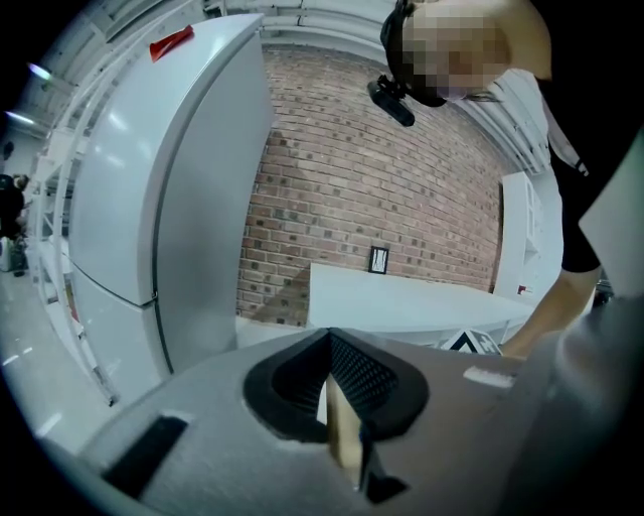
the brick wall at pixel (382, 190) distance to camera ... 83.6cm
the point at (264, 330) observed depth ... 79.9cm
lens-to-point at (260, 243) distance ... 77.0cm
